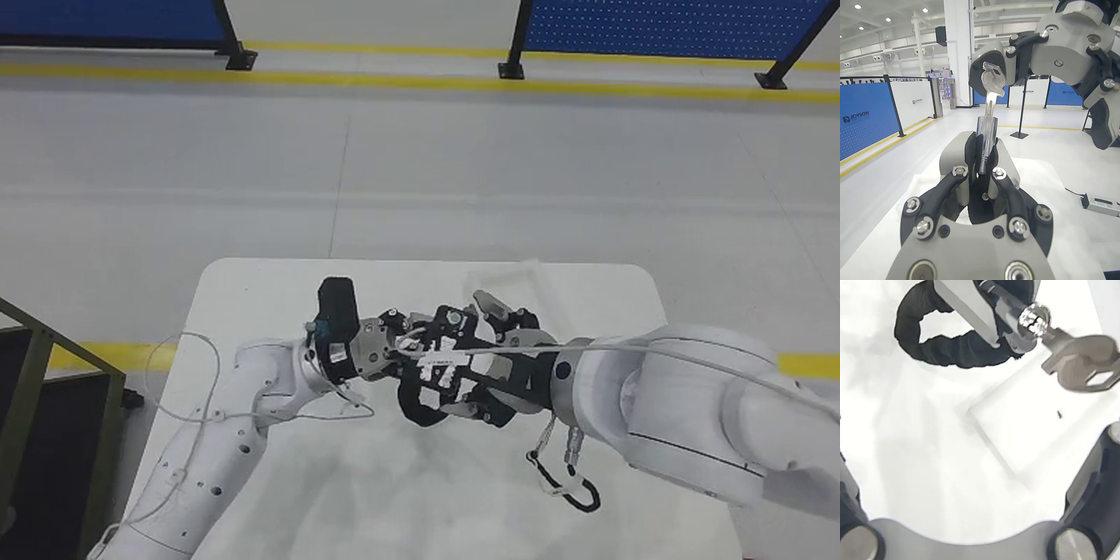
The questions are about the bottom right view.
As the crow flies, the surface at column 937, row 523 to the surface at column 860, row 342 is 317 mm.
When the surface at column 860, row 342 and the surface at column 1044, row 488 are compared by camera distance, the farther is the surface at column 1044, row 488.
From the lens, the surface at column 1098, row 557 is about 69 mm away.
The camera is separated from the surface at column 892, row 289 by 409 mm.
